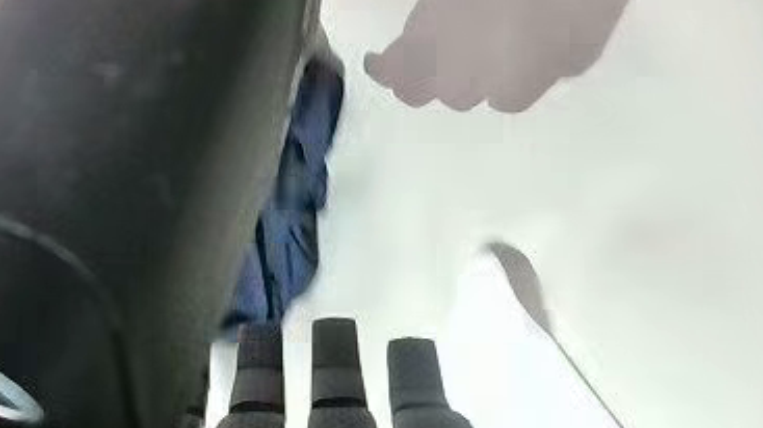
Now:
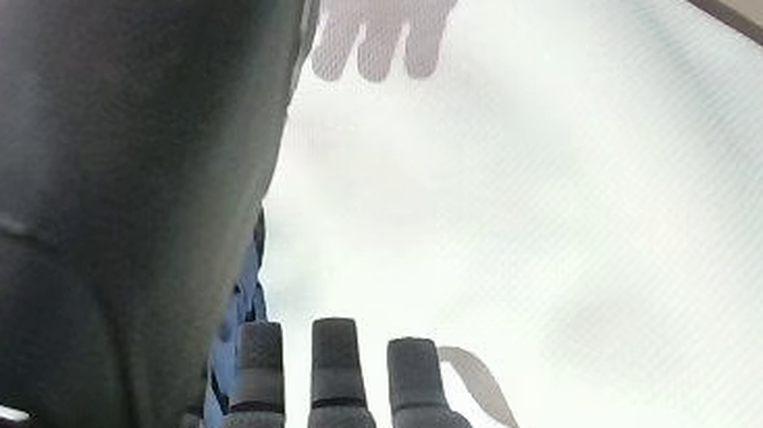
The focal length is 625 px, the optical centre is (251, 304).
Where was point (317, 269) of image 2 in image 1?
[382, 158]
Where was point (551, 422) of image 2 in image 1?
[584, 329]
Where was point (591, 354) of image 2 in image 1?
[642, 264]
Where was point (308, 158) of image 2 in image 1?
[397, 45]
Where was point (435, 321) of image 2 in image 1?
[489, 218]
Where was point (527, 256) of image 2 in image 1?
[598, 160]
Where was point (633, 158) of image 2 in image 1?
[735, 73]
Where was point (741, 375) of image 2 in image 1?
out of view
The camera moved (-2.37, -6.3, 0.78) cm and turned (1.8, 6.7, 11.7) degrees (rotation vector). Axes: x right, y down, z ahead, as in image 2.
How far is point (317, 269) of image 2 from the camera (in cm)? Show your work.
In image 1: (382, 158)
Lens distortion: small
With the camera's turn undone = (382, 158) rotated by (-1.8, -6.7, -11.7) degrees = (278, 165)
Parallax in y = 165 − 269 = -104 px
Pixels from centre = 165 − 304 = -139 px
Depth = (focal length × move down − pixels from centre × move ahead) ÷ parallax = (625 × (-6.3) − (-139) × 0.78) ÷ (-104) = (-3937.5 − (-108.42)) ÷ (-104) = -3829.08 ÷ (-104) = 36.8 cm
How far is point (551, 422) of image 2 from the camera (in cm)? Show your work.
In image 1: (584, 329)
Lens distortion: small
With the camera's turn undone = (584, 329) rotated by (-1.8, -6.7, -11.7) degrees = (496, 289)
Parallax in y = 289 − 422 = -133 px
Pixels from centre = 289 − 304 = -15 px
Depth = (focal length × move down − pixels from centre × move ahead) ÷ parallax = (625 × (-6.3) − (-15) × 0.78) ÷ (-133) = (-3937.5 − (-11.7)) ÷ (-133) = -3925.8 ÷ (-133) = 29.5 cm
